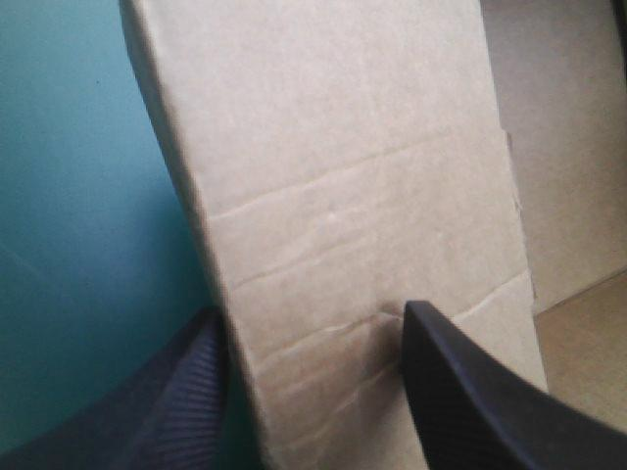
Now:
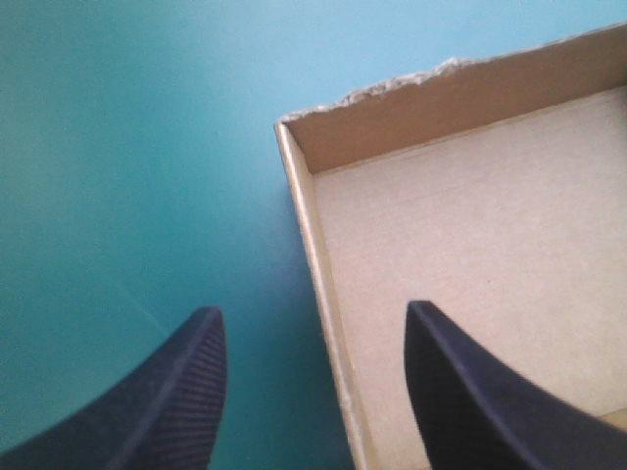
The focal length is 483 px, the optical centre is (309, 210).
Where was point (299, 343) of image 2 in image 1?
[187, 279]
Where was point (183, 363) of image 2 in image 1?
on the gripper
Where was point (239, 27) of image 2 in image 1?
out of view
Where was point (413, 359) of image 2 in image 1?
on the gripper
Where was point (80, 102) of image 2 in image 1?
out of view
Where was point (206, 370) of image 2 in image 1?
on the gripper
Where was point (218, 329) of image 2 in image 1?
on the gripper
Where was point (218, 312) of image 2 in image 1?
on the gripper
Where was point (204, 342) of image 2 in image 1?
on the gripper
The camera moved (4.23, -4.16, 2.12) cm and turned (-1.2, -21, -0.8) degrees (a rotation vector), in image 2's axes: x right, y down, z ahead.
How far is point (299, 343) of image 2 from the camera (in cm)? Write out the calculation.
In image 1: (187, 279)
Lens distortion: small
Corrected for the turn = (187, 279) rotated by (1.2, 21, 0.8) degrees = (366, 267)
Parallax in y = 267 - 343 = -76 px
Pixels from centre = 267 - 210 = 57 px
Depth = (focal length * move down - pixels from centre * move ahead) / parallax = (483 * (-4.16) - 57 * 2.12) / (-76) = (-2009.28 - 120.84) / (-76) = -2130.12 / (-76) = 28.0 cm
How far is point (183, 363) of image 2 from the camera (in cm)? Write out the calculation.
In image 1: it moves with the camera, so can't triangulate
Depth ~ 8.9 cm
